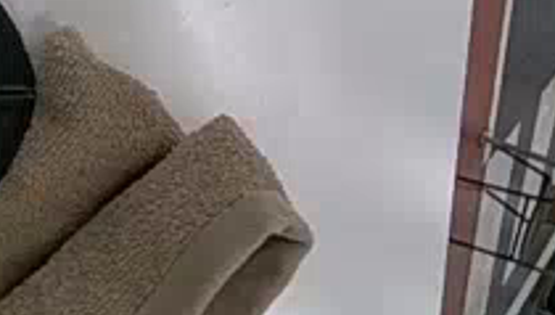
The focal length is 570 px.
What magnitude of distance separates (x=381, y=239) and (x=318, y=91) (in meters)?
0.218

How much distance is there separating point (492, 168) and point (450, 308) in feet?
3.674

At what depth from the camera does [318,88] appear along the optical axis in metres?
0.359

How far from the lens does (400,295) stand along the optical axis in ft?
2.096

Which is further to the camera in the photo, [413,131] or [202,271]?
[413,131]

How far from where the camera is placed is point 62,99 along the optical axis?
192 mm

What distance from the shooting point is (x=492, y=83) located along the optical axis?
339.1 centimetres

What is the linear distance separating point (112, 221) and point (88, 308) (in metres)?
0.028

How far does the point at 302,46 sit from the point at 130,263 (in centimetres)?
18.6

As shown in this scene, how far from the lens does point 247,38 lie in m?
0.287

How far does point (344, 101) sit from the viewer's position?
1.283 ft

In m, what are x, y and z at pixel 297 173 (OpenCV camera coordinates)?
(0.012, 0.010, 0.376)

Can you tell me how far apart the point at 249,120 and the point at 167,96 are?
0.217 ft

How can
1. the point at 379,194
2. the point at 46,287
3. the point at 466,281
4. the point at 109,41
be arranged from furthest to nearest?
the point at 466,281
the point at 379,194
the point at 109,41
the point at 46,287

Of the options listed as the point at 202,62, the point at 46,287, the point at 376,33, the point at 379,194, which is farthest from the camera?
the point at 379,194

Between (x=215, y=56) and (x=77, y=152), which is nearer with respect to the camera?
(x=77, y=152)

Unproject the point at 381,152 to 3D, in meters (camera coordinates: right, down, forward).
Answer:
(0.082, -0.005, 0.466)

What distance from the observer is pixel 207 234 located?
185 mm

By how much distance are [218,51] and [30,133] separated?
0.367 ft

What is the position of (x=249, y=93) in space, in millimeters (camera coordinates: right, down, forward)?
(-15, -34, 307)

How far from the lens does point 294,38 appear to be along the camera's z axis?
320 millimetres

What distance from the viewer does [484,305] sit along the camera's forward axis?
5.159 metres

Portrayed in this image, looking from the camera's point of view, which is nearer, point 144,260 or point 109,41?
point 144,260
